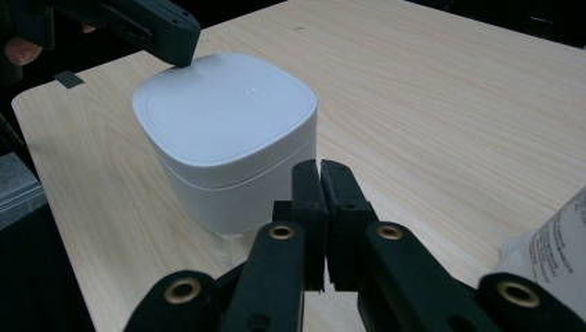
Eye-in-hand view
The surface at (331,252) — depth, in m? 0.077 metres from the camera.
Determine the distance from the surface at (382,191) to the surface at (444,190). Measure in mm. About 50 millimetres, straight-line.
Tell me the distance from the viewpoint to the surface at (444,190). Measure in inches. Maybe 9.5 inches.
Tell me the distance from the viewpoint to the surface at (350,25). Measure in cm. Close to 46.8 centimetres.
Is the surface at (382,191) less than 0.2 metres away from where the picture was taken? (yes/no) No.
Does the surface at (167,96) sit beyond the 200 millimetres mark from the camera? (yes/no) No.
